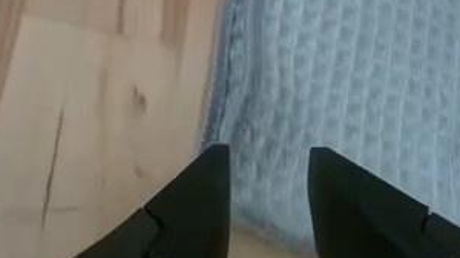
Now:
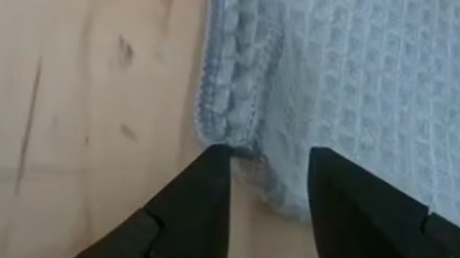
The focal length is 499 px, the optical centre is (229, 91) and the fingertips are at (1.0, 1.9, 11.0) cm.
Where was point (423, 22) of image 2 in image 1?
[428, 58]
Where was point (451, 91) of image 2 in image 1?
[456, 125]
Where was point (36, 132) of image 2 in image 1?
[57, 177]
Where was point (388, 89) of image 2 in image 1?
[391, 127]
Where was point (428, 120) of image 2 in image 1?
[431, 155]
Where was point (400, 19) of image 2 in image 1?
[404, 56]
